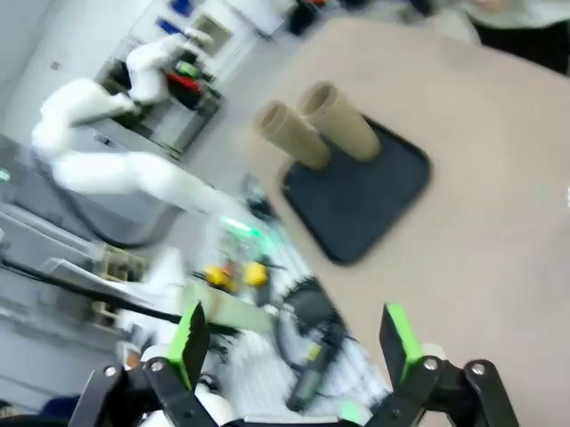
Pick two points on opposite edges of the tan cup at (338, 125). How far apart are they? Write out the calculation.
Real span: about 7.3 cm
Endpoints: (328, 138), (354, 108)
Span in the image = sqrt((354 - 328)^2 + (138 - 108)^2) = 40 px
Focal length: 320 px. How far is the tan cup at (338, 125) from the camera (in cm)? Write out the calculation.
Distance from the camera = focal length * real span / span in the image = 320 * 7.3 / 40 = 58.4 cm
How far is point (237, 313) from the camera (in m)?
0.78
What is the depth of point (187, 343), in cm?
11.1
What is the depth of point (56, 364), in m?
2.13
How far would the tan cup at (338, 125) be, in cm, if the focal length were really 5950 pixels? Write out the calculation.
Distance from the camera = focal length * real span / span in the image = 5950 * 7.3 / 40 = 1085.9 cm
